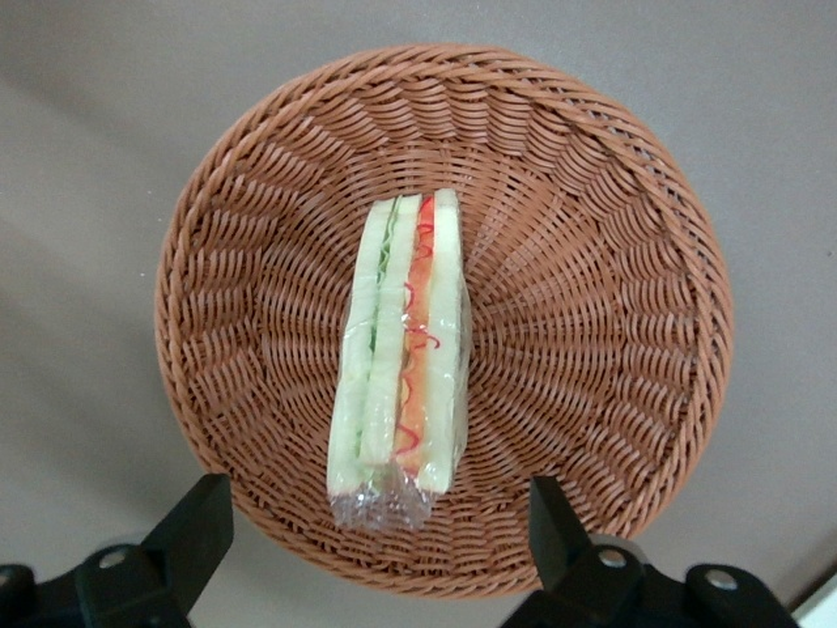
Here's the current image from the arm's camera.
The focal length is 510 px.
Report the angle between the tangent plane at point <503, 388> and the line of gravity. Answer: 87 degrees
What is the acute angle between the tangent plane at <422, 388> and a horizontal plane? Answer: 41 degrees
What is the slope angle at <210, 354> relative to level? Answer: 60 degrees
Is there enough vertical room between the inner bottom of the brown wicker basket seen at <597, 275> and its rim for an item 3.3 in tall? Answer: no
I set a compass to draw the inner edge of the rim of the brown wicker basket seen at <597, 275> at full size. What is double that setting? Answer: 10.7 in
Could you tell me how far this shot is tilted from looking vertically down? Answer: 16 degrees
